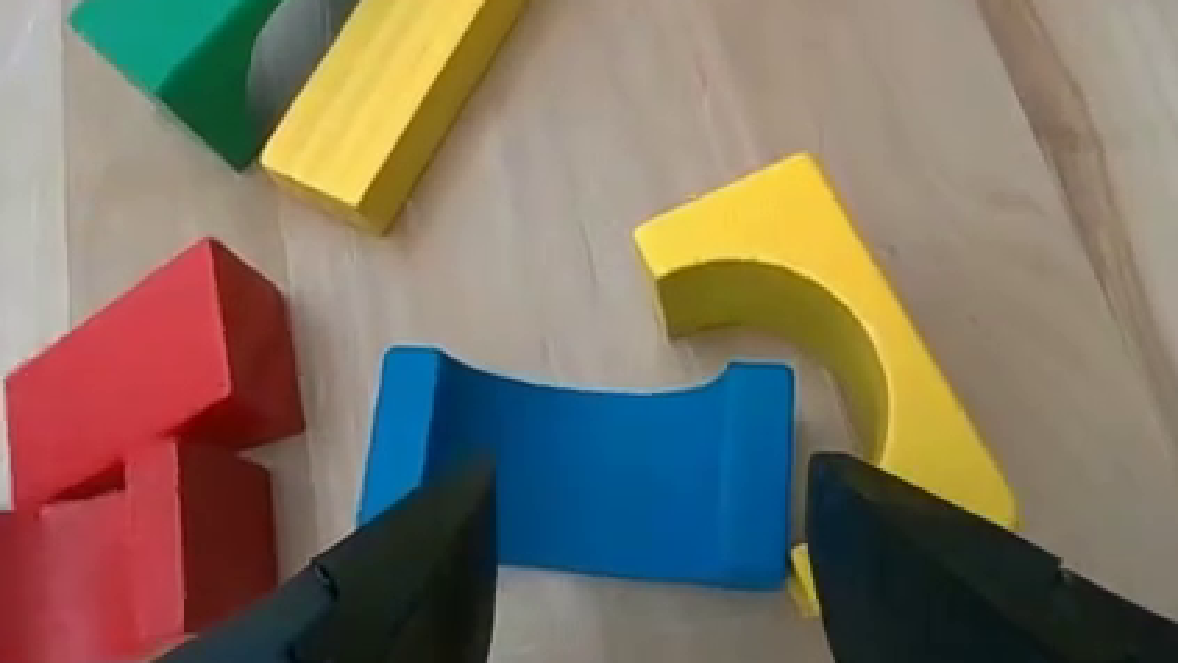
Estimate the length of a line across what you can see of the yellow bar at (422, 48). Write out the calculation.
Physical size ≈ 2.7 cm
Edge pixels: (357, 8), (478, 82)
Apparent size = √((478 - 357)² + (82 - 8)²) = 142 px
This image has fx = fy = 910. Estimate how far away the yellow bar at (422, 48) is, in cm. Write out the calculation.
Distance from the camera = focal length · physical size / apparent size = 910 · 2.7 / 142 = 17.3 cm
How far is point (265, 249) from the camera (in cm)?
17.7
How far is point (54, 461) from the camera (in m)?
0.162
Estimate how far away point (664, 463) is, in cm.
13.7
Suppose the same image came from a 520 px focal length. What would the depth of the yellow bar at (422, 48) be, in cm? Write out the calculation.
Distance from the camera = focal length · physical size / apparent size = 520 · 2.7 / 142 = 9.9 cm
